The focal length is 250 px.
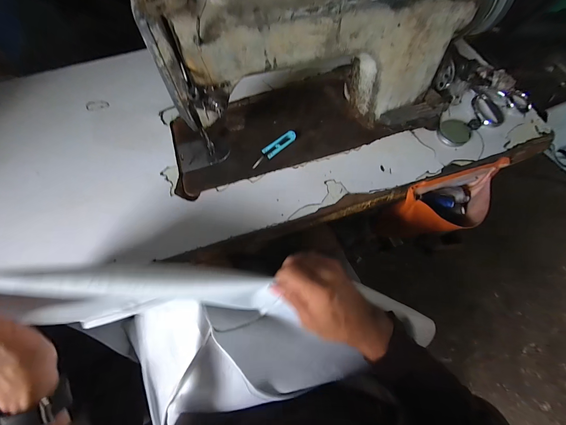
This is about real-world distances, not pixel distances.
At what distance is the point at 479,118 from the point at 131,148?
0.68m

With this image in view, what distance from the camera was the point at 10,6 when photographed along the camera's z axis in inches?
49.16

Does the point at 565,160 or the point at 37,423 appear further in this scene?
the point at 565,160

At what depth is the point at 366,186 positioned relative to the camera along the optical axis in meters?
0.43

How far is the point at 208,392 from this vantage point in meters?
0.41

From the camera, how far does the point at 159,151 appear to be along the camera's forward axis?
47.1cm

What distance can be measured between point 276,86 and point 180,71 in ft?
0.91

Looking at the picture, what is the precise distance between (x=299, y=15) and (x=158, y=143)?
0.33 metres

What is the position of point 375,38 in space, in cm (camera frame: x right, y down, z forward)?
(12.2, -22.9, 33.6)

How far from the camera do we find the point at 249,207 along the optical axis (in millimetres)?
418

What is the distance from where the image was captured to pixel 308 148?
468 millimetres

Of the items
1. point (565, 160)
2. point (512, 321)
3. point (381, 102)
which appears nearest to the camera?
point (381, 102)

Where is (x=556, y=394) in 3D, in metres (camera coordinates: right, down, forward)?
(0.980, 0.650, 0.911)

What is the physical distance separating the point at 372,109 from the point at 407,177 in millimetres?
134

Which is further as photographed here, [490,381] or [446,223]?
[490,381]

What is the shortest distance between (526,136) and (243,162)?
1.713 ft

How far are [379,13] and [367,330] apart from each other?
0.38m

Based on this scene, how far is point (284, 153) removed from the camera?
46.2 centimetres

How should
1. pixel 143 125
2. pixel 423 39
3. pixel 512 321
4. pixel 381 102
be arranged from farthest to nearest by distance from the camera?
1. pixel 512 321
2. pixel 143 125
3. pixel 381 102
4. pixel 423 39

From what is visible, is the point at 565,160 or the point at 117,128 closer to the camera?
the point at 117,128

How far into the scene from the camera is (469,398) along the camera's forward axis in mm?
331

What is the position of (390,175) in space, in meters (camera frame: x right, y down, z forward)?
(0.186, -0.064, 0.441)

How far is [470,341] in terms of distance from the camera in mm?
1007
